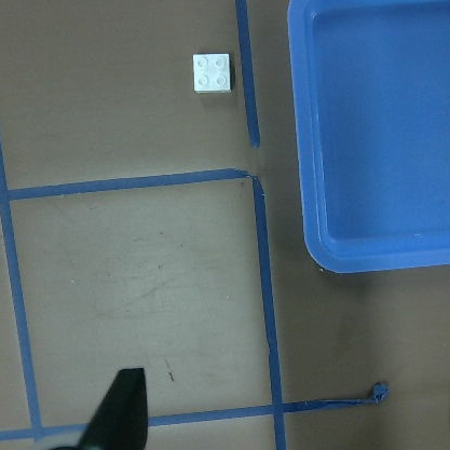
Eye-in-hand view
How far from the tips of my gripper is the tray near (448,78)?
Looks like 0.388 metres.
